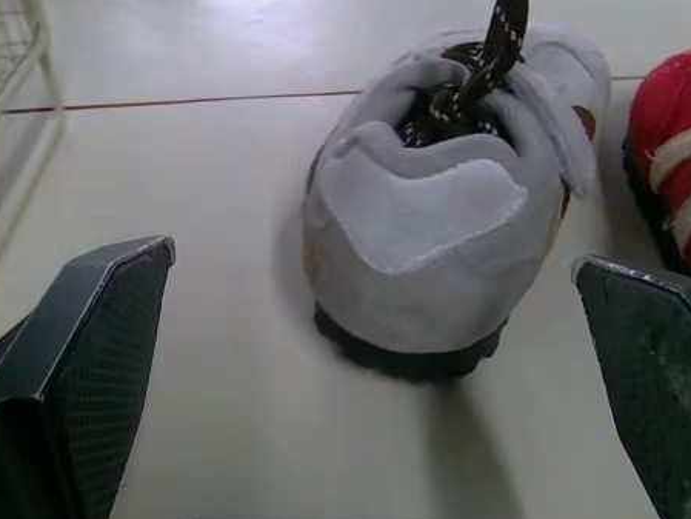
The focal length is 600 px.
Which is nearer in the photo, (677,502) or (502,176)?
(677,502)

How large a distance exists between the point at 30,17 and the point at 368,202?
0.551ft

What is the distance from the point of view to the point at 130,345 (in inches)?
3.11

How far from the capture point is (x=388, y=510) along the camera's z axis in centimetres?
12.1

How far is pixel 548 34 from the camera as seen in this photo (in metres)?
0.193

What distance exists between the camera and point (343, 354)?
149mm

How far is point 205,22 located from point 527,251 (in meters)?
0.260

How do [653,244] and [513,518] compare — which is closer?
[513,518]

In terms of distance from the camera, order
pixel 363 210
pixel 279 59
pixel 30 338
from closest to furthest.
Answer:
pixel 30 338
pixel 363 210
pixel 279 59

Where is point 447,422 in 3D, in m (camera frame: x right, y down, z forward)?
(0.022, 0.036, 0.135)

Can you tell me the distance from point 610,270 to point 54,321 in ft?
0.263

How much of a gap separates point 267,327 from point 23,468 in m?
0.096

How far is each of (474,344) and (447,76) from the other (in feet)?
0.215

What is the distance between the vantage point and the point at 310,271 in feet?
0.489

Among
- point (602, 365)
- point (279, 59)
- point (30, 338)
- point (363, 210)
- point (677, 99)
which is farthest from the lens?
point (279, 59)

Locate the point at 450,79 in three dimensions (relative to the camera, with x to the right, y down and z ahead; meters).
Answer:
(0.025, -0.045, 0.149)

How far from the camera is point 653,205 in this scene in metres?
0.196

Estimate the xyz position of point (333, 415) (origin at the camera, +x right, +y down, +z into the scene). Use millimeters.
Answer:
(-3, 35, 137)

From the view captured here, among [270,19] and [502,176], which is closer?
[502,176]

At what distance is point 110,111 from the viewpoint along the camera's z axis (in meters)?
0.244

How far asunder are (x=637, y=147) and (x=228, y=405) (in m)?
0.151

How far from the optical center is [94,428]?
68mm

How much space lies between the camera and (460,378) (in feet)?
0.470
